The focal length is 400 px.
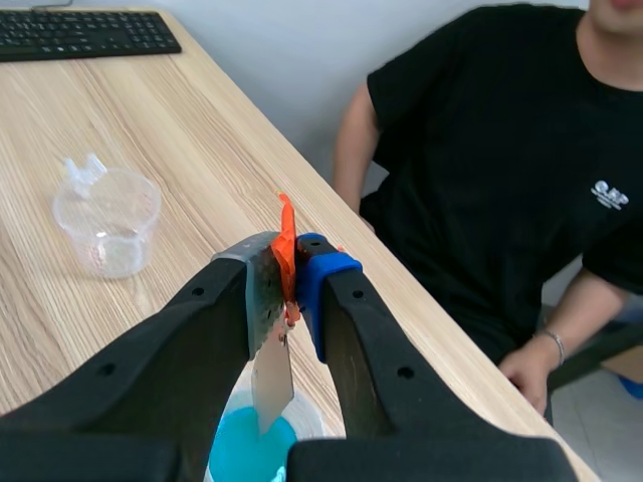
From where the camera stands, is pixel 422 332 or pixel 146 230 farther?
pixel 422 332

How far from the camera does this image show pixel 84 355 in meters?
0.365

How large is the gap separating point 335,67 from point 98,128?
1.694 feet

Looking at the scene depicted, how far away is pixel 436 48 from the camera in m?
0.645

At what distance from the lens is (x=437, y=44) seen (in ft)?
2.112

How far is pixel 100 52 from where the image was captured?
62.7 cm

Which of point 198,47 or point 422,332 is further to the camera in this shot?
point 198,47

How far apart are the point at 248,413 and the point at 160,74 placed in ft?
1.852

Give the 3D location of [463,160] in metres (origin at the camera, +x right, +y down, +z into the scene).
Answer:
(0.224, -0.130, 0.648)

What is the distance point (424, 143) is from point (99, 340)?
1.890ft

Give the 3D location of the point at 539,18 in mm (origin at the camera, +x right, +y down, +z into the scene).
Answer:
(308, -322, 566)

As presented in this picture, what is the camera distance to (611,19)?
1.502 feet

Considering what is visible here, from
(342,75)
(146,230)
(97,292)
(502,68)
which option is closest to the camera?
(146,230)

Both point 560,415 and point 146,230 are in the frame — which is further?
point 560,415

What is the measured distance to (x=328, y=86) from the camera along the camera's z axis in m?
0.899

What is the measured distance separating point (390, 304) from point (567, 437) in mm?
1260

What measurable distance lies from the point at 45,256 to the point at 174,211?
0.145m

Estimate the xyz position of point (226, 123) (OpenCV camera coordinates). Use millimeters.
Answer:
(-162, -185, 627)

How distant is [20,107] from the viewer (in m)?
0.521

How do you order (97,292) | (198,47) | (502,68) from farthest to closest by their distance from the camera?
1. (198,47)
2. (502,68)
3. (97,292)

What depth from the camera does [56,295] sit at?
1.279 ft

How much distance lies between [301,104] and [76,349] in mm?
730

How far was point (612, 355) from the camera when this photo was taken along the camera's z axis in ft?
3.465
